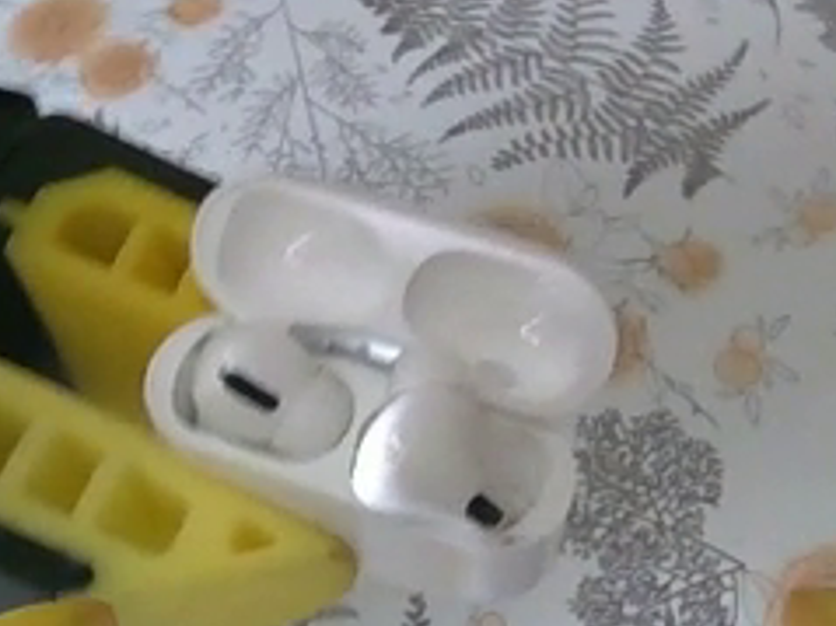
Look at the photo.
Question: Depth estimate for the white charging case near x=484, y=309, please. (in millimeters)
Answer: 181 millimeters

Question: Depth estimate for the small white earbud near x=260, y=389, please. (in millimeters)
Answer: 176 millimeters

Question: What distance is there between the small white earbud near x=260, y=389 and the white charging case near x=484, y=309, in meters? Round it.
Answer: 0.03 meters

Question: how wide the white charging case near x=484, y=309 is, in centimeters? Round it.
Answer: 6 centimeters

